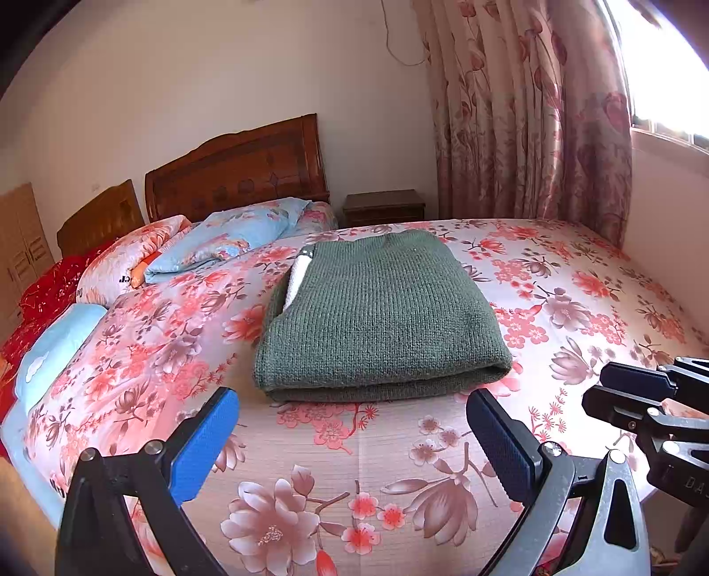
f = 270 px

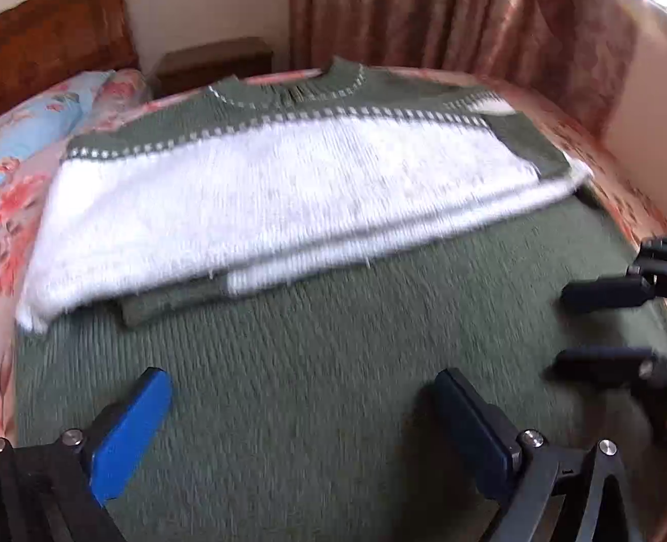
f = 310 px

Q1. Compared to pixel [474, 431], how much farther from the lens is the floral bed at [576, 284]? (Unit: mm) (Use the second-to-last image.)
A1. 215 mm

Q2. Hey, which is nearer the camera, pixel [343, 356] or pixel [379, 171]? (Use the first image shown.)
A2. Pixel [343, 356]

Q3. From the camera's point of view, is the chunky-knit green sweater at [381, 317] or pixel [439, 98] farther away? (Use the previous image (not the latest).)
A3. Pixel [439, 98]

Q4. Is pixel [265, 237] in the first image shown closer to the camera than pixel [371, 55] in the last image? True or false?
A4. False

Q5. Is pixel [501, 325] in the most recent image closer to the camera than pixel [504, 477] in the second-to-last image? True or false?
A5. False

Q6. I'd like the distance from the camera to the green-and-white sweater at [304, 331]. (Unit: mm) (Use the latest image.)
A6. 124 mm

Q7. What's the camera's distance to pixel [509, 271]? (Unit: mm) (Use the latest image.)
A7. 147 mm

